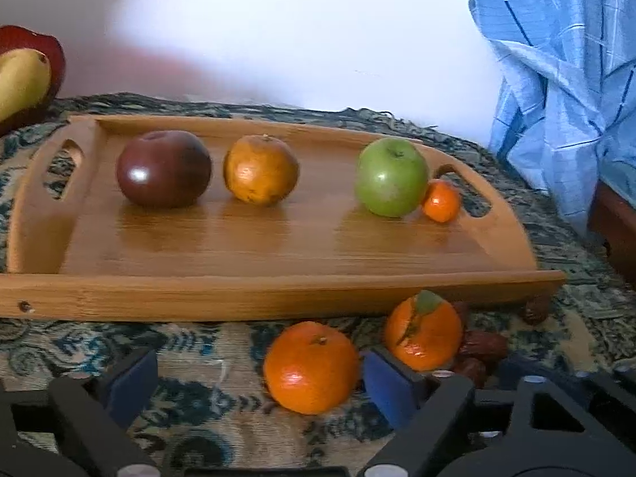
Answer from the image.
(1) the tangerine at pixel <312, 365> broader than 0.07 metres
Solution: No
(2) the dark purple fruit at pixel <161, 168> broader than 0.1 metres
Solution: No
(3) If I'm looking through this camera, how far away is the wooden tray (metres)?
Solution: Approx. 0.233 metres
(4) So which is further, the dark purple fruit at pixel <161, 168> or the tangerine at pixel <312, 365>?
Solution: The dark purple fruit
